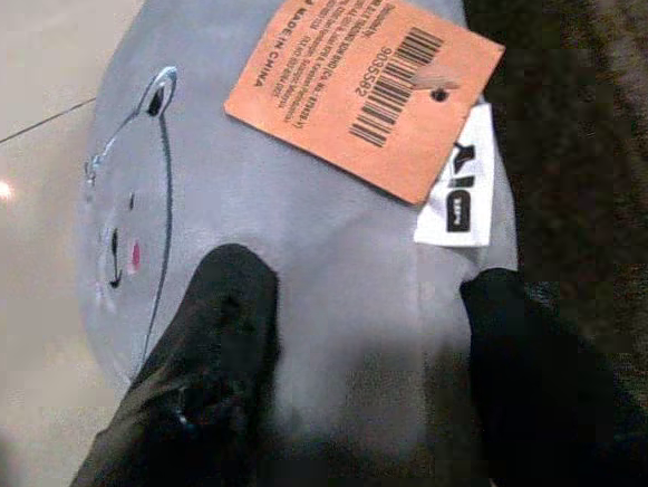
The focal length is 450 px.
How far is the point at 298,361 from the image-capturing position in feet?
0.273

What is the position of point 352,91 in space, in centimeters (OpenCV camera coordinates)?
(0.6, -3.3, 9.9)

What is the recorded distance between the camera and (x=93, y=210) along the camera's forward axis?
6.75 inches

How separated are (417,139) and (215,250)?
0.165ft

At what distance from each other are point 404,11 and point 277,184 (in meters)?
0.049

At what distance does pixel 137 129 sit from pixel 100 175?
3.4cm

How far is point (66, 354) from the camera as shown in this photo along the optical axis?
43.6 cm

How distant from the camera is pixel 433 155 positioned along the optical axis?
94 millimetres

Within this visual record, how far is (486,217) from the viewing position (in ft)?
0.303

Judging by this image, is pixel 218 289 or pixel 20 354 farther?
pixel 20 354

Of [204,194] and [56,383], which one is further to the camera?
[56,383]

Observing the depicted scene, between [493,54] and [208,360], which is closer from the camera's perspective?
[208,360]

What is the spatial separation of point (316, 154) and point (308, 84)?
0.017 m

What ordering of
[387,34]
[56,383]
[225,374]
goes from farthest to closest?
[56,383]
[387,34]
[225,374]

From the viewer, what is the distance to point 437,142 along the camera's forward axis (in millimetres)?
94

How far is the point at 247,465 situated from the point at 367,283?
3.7cm

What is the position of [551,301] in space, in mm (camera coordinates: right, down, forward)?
(43, 11, 86)

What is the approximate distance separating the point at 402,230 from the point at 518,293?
0.025 meters

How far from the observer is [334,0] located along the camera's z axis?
0.106 m

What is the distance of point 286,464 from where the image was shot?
0.076 metres

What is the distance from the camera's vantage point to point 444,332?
0.083 meters

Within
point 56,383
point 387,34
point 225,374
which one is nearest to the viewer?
point 225,374

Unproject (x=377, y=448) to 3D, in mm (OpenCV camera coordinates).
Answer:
(9, 33, 74)
